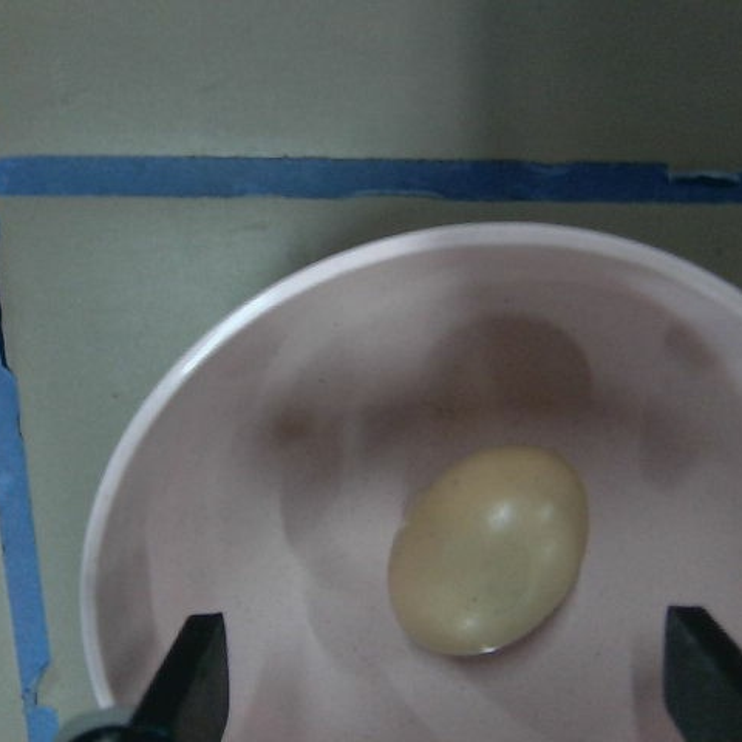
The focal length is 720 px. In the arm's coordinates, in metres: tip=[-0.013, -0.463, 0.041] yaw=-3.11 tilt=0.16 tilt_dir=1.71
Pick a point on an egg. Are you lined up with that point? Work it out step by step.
Egg: at (489, 549)
Spot straight below the gripper: (436, 609)
Error right in the image: about 0.012 m
Error up in the image: about 0.015 m
Image right, in the arm's axes = (cos(yaw), sin(yaw)) = (cos(-3.11), sin(-3.11)) = (-1.000, -0.032)
Image up, in the arm's axes = (-sin(yaw), cos(yaw)) = (0.032, -1.000)
Move = error right * image right + error up * image up = 0.012 * (-1.000, -0.032) + 0.015 * (0.032, -1.000) = (-0.012, -0.015) m
Goal = tip + move = (-0.013, -0.463) + (-0.012, -0.015) = (-0.025, -0.478) m
Distance to move = sqrt((-0.012)^2 + (-0.015)^2) = 0.019 m
Lined up (within 0.02 m)? 0.019 < 0.02, so yes
